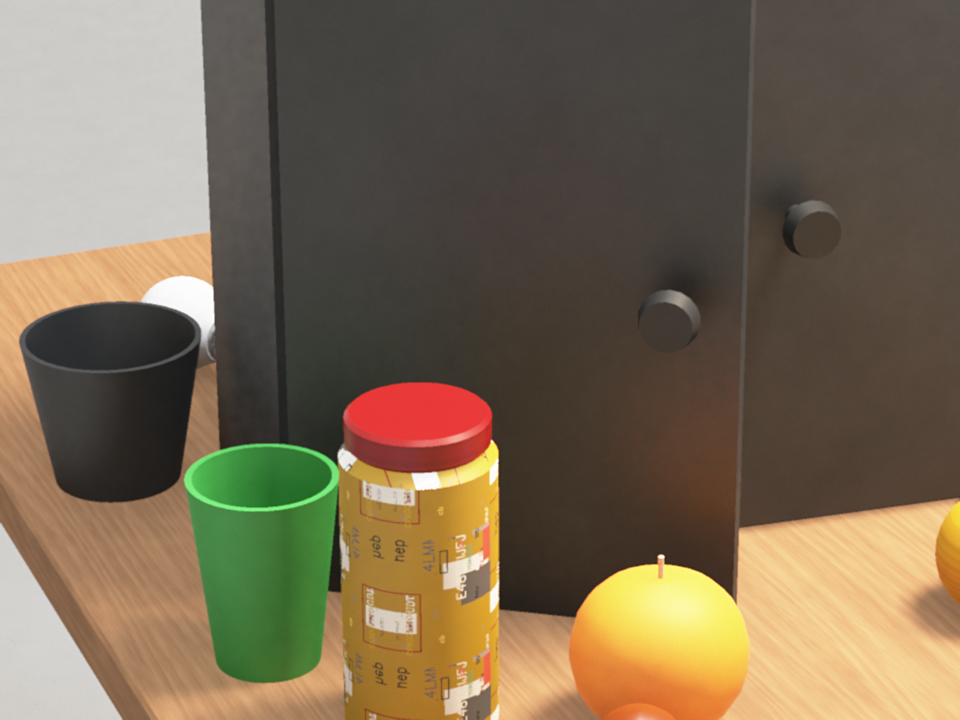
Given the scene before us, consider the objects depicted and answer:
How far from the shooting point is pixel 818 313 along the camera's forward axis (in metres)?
1.50

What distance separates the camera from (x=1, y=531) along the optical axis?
305.3 centimetres

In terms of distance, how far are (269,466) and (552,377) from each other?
0.14m

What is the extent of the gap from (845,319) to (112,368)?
38.3 centimetres

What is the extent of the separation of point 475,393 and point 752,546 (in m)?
0.19

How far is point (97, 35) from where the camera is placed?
4507 mm

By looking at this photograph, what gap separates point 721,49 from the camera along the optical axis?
1323 millimetres

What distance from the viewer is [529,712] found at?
137.4 cm

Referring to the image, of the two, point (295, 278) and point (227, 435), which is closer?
point (295, 278)

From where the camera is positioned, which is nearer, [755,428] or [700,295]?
[700,295]

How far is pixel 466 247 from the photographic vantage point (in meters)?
1.39

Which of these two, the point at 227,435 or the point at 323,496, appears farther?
the point at 227,435

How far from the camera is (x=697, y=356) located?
1382 mm

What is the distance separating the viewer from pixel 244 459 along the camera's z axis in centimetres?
141.3

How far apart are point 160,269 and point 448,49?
21.21 inches

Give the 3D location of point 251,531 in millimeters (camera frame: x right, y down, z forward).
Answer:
(-100, 75, 1358)

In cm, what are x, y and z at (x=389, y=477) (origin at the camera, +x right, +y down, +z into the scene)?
(-3.7, 4.8, 128.4)
